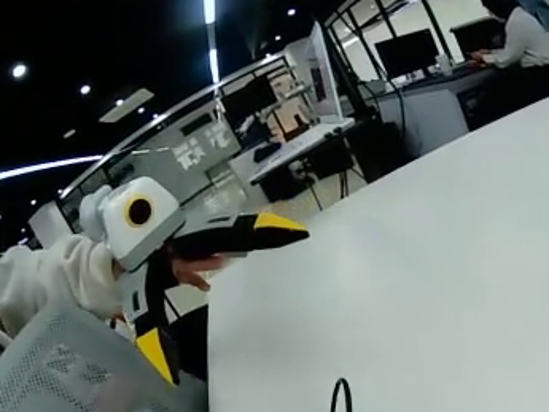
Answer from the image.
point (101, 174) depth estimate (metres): 5.250
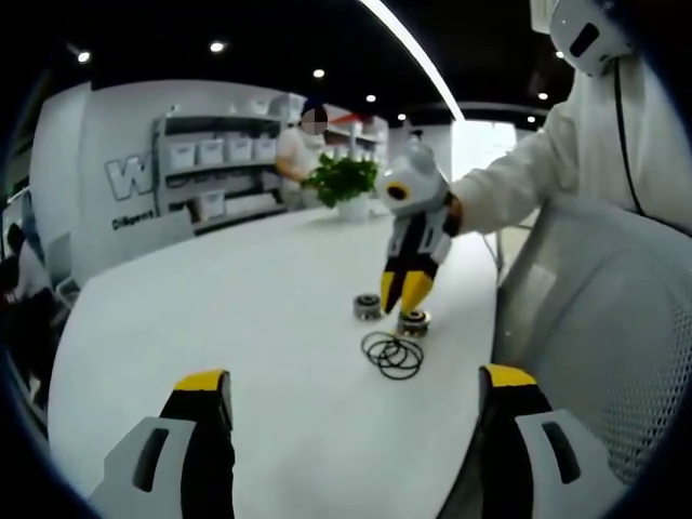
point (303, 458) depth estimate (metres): 0.122
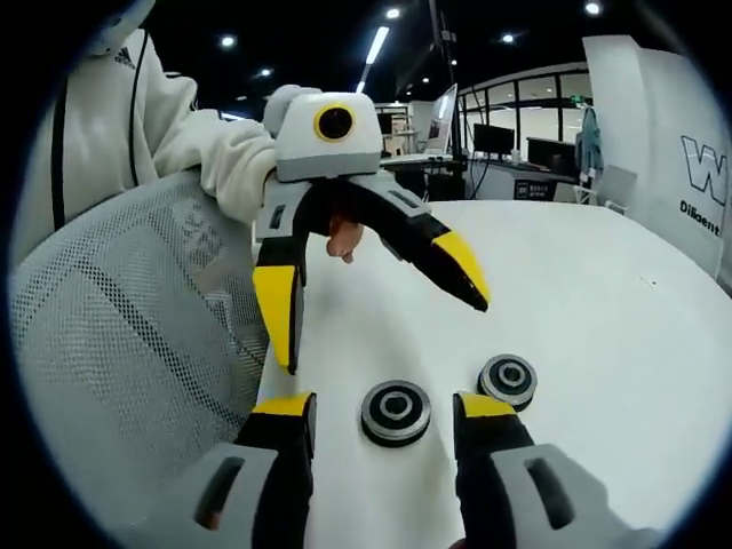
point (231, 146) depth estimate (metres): 0.205
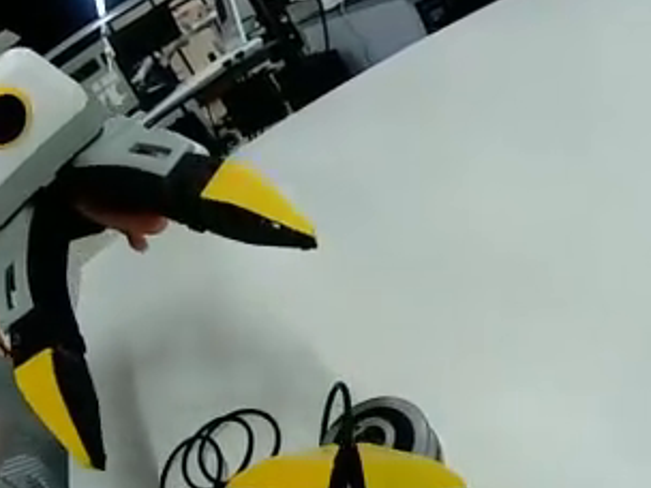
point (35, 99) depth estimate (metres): 0.164
